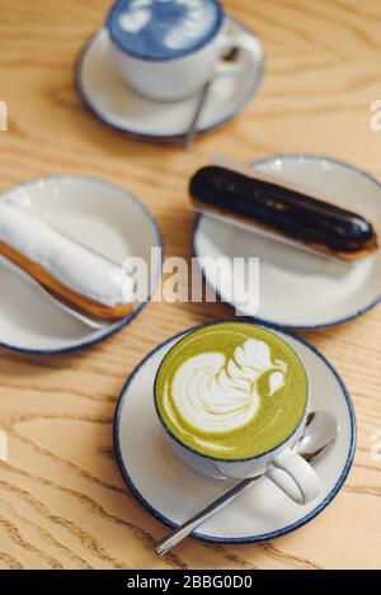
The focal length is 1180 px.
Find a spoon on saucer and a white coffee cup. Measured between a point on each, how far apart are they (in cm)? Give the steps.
Spoon on saucer: pixel (304, 447), depth ≈ 73.6 cm
White coffee cup: pixel (260, 464), depth ≈ 70.1 cm
Gap across the image ≈ 3.0 cm
Depth gap = 73.6 - 70.1 = 3.5 cm
Distance = sqrt(gap across the image^2 + depth gap^2) = sqrt(3.0^2 + 3.5^2) = 4.6 cm
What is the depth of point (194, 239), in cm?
85.6
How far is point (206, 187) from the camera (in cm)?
84.9
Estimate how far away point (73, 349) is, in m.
0.808
